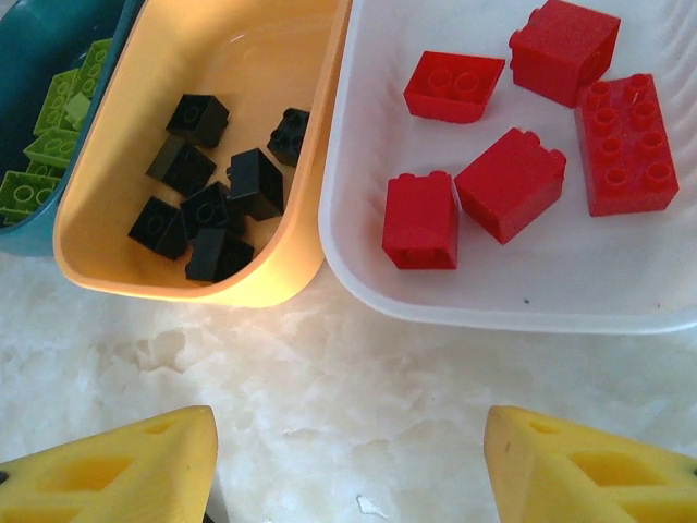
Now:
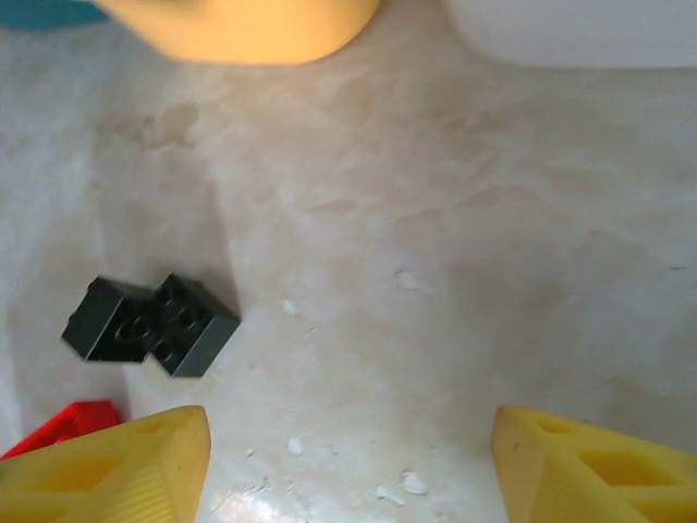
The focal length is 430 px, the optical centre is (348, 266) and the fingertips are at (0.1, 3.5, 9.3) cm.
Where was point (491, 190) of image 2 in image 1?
[424, 423]
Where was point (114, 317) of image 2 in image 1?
out of view
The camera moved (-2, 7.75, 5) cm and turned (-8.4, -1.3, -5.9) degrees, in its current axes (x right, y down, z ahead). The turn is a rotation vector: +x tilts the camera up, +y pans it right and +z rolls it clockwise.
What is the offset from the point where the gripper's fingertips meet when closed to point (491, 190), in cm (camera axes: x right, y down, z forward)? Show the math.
Same point in image 1: (424, 423)
Lens distortion: small
Without the rotation = (424, 423) rotated by (8.4, 1.3, 5.9) degrees = (418, 362)
Parallax in y = 362 - 190 = 172 px
Pixels from centre = 362 - 266 = 96 px
Depth = (focal length * move down - pixels from centre * move ahead) / parallax = (430 * 7.75 - 96 * 5) / 172 = (3332.5 - 480) / 172 = 2852.5 / 172 = 16.6 cm
Right of the camera = (x - centre x) * depth / focal length = (491 - 348) * 16.6 / 430 = 5.5 cm
Down from the camera = (y - centre y) * depth / focal length = (190 - 266) * 16.6 / 430 = -2.9 cm
Offset = (right, down, depth) - fingertips = (5.5, -2.9, 16.6) - (0.1, 3.5, 9.3) = (5.4, -6.4, 7.3) cm
Between the fingers? no
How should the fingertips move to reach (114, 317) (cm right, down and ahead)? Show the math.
Same point in image 1: out of view, so can't triangulate
Depth by eye: about 17.5 cm
Right of the camera = (x - centre x) * depth / focal length = (114 - 348) * 17.5 / 430 = -9.5 cm
Down from the camera = (y - centre y) * depth / focal length = (317 - 266) * 17.5 / 430 = 2.1 cm
Offset = (right, down, depth) - fingertips = (-9.5, 2.1, 17.5) - (0.1, 3.5, 9.3) = (-9.6, -1.4, 8.2) cm
Between the fingers? no
